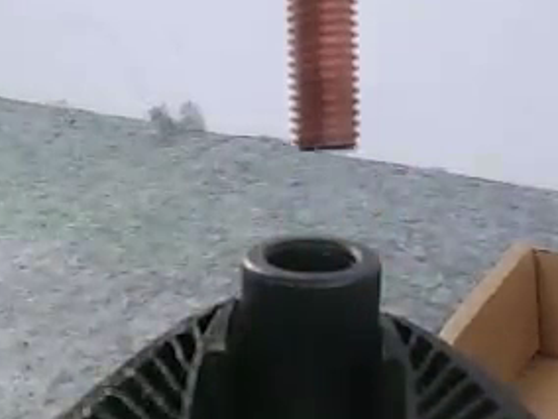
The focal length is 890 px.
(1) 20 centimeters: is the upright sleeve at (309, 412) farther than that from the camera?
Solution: no
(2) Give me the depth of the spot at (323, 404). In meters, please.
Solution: 0.114 meters.
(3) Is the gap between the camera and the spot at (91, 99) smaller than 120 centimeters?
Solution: yes
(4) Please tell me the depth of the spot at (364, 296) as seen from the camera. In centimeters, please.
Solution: Looks like 11.3 centimeters.
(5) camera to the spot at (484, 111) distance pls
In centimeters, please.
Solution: I'd estimate 44.4 centimeters.
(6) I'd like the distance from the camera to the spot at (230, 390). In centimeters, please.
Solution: It's about 11.8 centimeters away.
